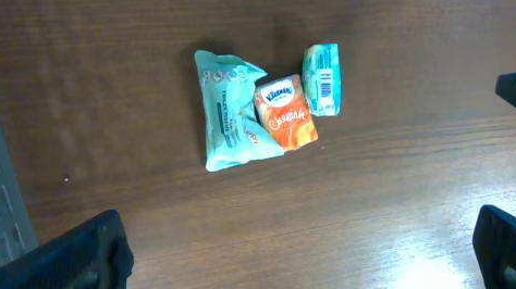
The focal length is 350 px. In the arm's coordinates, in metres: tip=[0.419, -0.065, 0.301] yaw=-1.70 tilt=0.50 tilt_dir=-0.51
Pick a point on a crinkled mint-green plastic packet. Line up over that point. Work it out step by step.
Crinkled mint-green plastic packet: at (242, 143)
Going straight down, the gripper lands at: (248, 137)
Gap right in the picture ~ -0.006 m
Gap up in the picture ~ -0.007 m
Picture right, in the arm's axes = (cos(yaw), sin(yaw)) = (cos(-1.70), sin(-1.70)) = (-0.129, -0.992)
Picture up, in the arm's axes = (-sin(yaw), cos(yaw)) = (0.992, -0.129)
Move = gap right * picture right + gap up * picture up = -0.006 * (-0.129, -0.992) + (-0.007) * (0.992, -0.129) = (-0.006, 0.007) m
Target = tip + move = (0.419, -0.065) + (-0.006, 0.007) = (0.413, -0.058) m
Distance to move = sqrt((-0.006)**2 + 0.007**2) = 0.009 m
Lined up before moving (within 0.02 m)? 0.009 < 0.02, so yes
